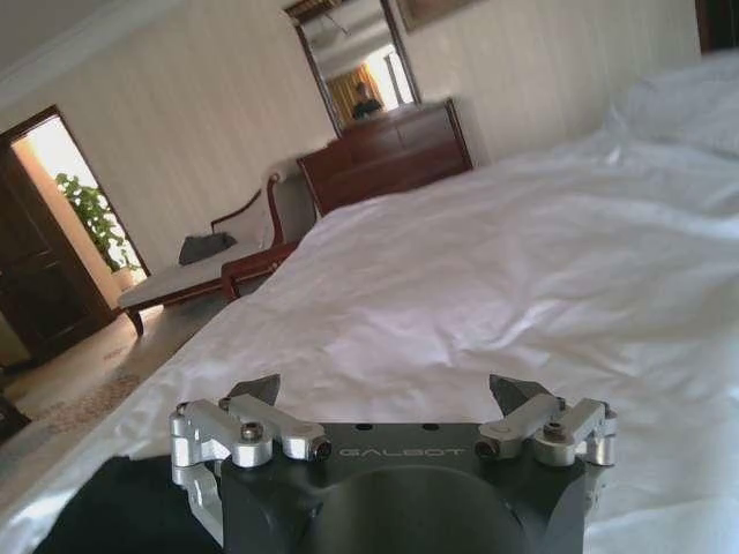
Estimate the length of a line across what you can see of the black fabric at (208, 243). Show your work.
True size ≈ 44.4 cm
Edges: (180, 252), (230, 236)
Size in pixels = √((230 - 180)² + (252 - 236)²) = 52 px
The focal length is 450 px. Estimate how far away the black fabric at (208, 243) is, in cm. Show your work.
Distance = focal length × true size / size in pixels = 450 × 44.4 / 52 = 384.2 cm
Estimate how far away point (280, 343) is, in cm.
75.5
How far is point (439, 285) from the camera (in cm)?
75.4
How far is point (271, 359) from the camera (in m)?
0.719
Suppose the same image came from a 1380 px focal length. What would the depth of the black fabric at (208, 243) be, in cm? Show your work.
Distance = focal length × true size / size in pixels = 1380 × 44.4 / 52 = 1178.3 cm
